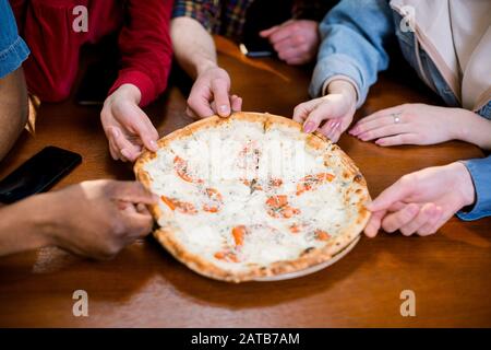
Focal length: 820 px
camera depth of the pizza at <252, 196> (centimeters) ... 107.7
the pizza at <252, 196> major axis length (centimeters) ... 30.5
